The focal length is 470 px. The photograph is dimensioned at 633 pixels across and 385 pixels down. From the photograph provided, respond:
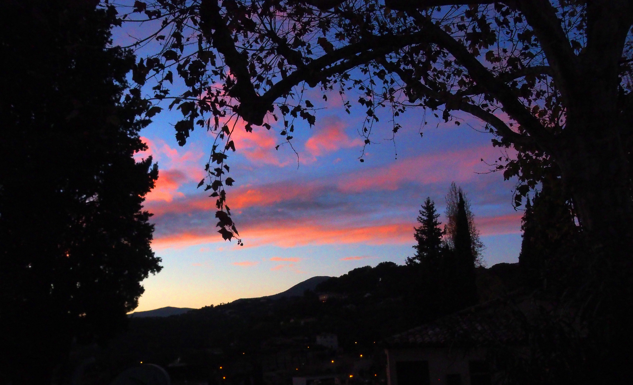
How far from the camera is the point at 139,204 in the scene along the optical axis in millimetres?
15750

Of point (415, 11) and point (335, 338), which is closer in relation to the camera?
point (415, 11)

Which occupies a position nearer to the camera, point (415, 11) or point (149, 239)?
point (415, 11)

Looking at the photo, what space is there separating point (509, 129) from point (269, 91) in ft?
9.07

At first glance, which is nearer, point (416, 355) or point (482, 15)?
point (482, 15)

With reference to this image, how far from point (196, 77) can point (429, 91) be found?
299 centimetres

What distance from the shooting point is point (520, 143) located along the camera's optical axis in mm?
5152

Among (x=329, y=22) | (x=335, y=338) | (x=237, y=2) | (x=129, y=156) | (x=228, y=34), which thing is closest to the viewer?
(x=228, y=34)

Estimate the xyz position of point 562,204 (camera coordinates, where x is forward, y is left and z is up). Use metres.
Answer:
(8.17, -4.26, -0.20)

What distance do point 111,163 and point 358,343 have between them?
849 inches

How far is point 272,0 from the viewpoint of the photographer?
5.78 m

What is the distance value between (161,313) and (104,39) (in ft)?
90.8

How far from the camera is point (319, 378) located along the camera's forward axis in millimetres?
21484

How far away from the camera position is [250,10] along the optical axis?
636 centimetres

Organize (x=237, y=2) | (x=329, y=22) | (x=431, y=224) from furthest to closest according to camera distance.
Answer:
1. (x=431, y=224)
2. (x=329, y=22)
3. (x=237, y=2)

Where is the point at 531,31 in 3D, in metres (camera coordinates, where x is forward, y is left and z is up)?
(6.84, -3.12, 2.33)

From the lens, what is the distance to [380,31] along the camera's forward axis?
707 cm

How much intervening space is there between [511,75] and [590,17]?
1609mm

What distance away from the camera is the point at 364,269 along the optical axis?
49.1 meters

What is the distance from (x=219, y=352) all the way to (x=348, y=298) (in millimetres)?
18870

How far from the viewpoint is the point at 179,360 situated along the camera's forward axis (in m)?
23.6

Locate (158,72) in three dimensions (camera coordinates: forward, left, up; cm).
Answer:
(568, 190, 144)

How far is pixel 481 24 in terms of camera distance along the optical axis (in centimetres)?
616
